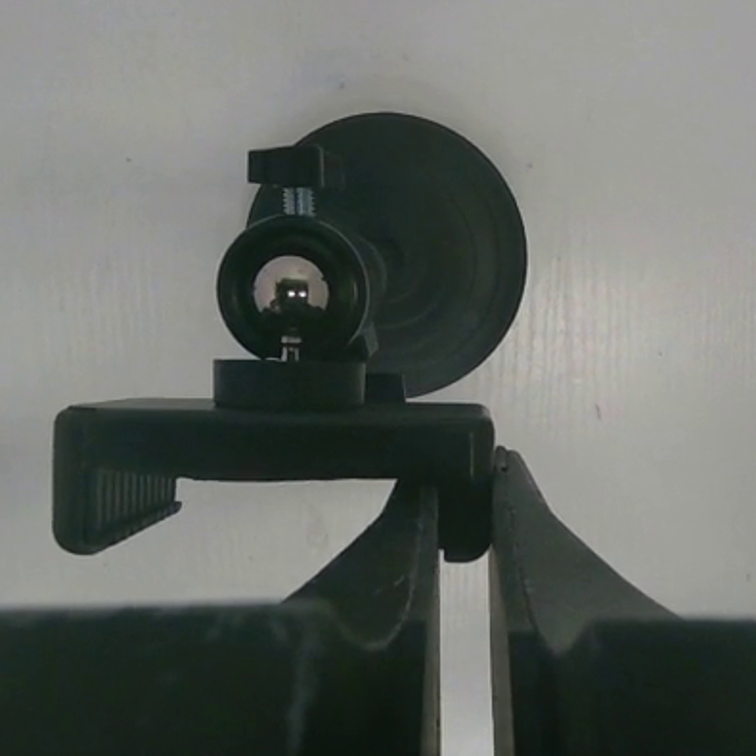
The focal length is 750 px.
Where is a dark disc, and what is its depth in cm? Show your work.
Position in the image: (422, 196)
Edge pixels: (383, 113), (472, 368)
Size in pixels = sqrt((472 - 383)**2 + (368 - 113)**2) = 270 px
Real size ~ 10.8 cm
Distance = focal length * real size / size in pixels = 750 * 10.8 / 270 = 30.0 cm
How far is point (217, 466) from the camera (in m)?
0.120
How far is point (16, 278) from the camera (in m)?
0.294
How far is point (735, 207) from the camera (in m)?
0.323
